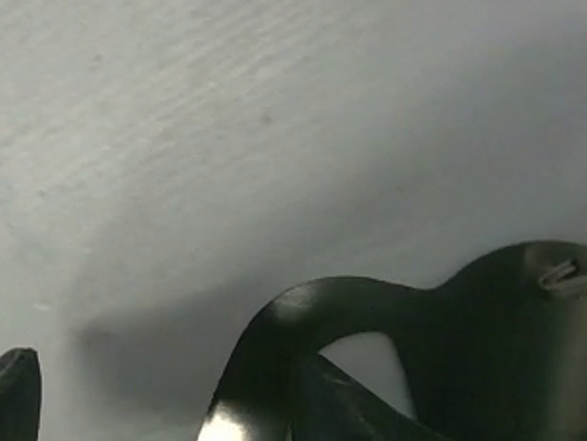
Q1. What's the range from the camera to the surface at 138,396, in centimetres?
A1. roughly 15.7 cm

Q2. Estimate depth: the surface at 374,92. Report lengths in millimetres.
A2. roughly 142 mm

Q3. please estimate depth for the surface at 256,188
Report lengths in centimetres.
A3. roughly 14.7 cm

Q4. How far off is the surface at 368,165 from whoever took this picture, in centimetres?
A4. roughly 14.4 cm

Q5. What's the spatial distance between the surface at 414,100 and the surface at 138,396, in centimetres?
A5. roughly 8.2 cm

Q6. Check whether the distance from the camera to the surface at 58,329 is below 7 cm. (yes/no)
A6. no

